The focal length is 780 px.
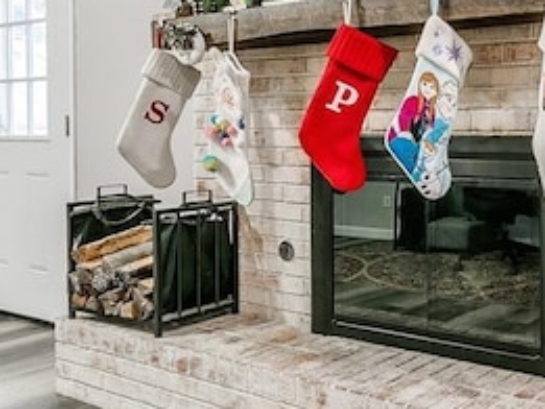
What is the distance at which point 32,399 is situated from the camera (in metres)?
3.17

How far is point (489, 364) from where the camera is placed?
88.3 inches

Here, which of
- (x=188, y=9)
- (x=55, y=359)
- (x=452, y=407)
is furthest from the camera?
(x=55, y=359)

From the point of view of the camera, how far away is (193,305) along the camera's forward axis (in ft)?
9.72

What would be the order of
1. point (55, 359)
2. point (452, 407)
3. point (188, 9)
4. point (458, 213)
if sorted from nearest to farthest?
point (452, 407) → point (458, 213) → point (188, 9) → point (55, 359)

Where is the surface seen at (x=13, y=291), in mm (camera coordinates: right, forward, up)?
(-1350, 4595, -458)

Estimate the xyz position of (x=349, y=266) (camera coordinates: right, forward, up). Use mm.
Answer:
(267, 2659, -207)

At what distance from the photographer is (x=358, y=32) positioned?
7.56 ft

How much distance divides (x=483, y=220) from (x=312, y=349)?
70 cm

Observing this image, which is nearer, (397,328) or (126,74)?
(397,328)

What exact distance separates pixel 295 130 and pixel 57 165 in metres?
1.79

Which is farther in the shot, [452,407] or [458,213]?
[458,213]

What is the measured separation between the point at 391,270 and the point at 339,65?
2.32 feet

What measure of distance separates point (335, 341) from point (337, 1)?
1.11 metres

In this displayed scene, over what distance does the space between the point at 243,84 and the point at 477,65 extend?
816 mm

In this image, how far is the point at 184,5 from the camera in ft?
9.55

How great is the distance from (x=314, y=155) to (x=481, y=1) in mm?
675

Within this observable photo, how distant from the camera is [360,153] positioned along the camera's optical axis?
95.7 inches

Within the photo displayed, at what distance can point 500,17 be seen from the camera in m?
2.14

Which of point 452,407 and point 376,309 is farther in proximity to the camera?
point 376,309

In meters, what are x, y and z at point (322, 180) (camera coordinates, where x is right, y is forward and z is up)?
(0.18, 2.68, 0.08)

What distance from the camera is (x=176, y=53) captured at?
2.85 m

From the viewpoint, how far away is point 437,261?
243 cm
